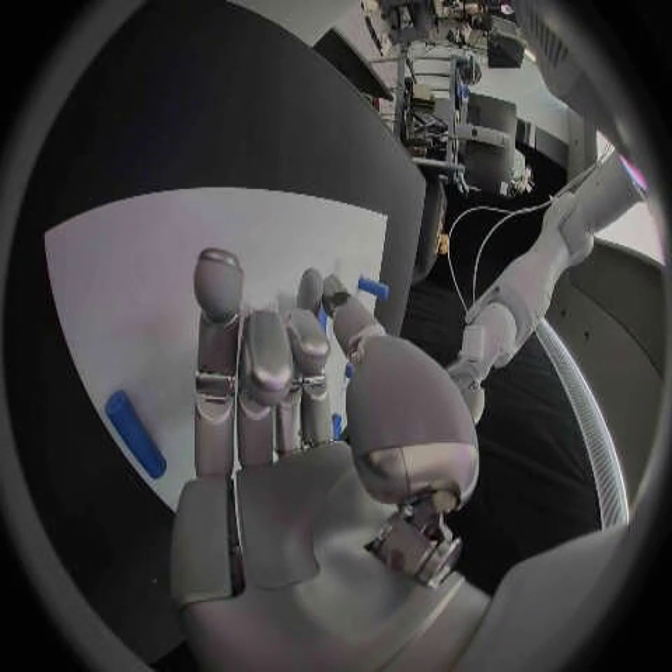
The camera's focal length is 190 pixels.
Tell me the distance between the camera and the spot at <293, 191>. (in centimetres) Use a full sentence.
Answer:
The distance from the camera to the spot at <293, 191> comes out to 13.9 centimeters.
Pick the farther one: the spot at <485, 353> or the spot at <272, 144>. Use a full sentence.
Answer:
Of the spot at <485, 353> and the spot at <272, 144>, the more remote from the camera is the spot at <485, 353>.
Is the spot at <415, 210> set back farther from the camera than the spot at <298, 227>? Write 1 for yes and 0 for no.
Answer:
1
Of the spot at <396, 312> and the spot at <346, 185>, is the latter farther from the camera? Write 1 for yes and 0 for no.
Answer:
0
Any idea how far the spot at <346, 185> is from the spot at <272, 144>? (in centimetres) Use a full sentence.
Answer:
distance from the spot at <346, 185> to the spot at <272, 144> is roughly 10.9 centimeters
